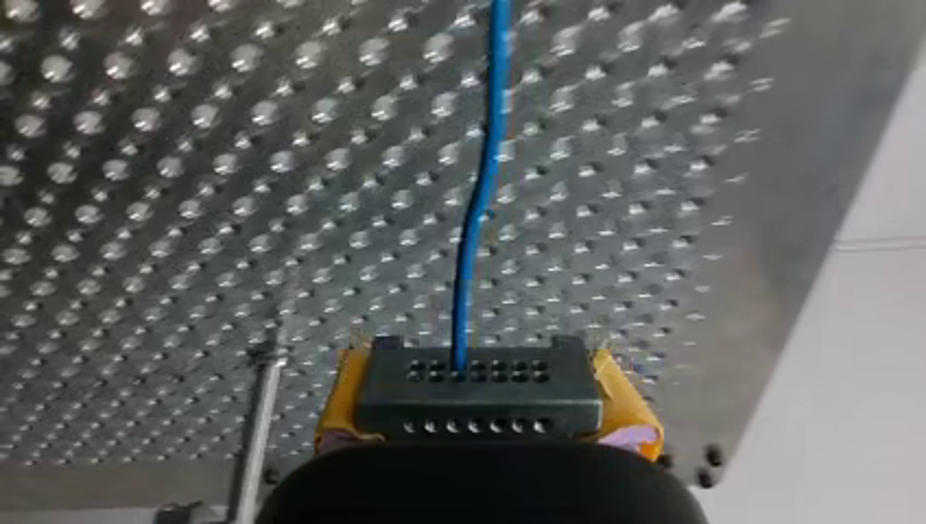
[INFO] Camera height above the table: 191 millimeters
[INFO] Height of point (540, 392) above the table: 130 millimeters
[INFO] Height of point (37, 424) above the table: 0 millimeters
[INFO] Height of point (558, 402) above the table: 132 millimeters
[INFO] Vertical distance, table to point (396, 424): 134 millimeters
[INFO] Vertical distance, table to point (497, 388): 129 millimeters
